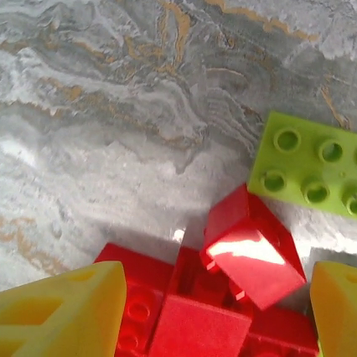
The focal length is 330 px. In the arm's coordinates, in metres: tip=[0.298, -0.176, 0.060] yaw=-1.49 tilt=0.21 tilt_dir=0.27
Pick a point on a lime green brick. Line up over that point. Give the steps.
Lime green brick: pixel (344, 172)
Going straight down, the gripper lands at: (219, 254)
Offset right in the image ≈ 0.045 m
Offset up in the image ≈ 0.021 m
Image right, in the arm's axes = (cos(yaw), sin(yaw)) = (cos(-1.49), sin(-1.49)) = (0.081, -0.997)
Image up, in the arm's axes = (-sin(yaw), cos(yaw)) = (0.997, 0.081)
Move = offset right × image right + offset up × image up = 0.045 × (0.081, -0.997) + 0.021 × (0.997, 0.081) = (0.025, -0.043) m
Goal = tip + move = (0.298, -0.176) + (0.025, -0.043) = (0.323, -0.219) m
Distance to move = √(0.025² + (-0.043)²) = 0.050 m
Lined up before the move (within 0.02 m)? 0.050 ≥ 0.02, so no
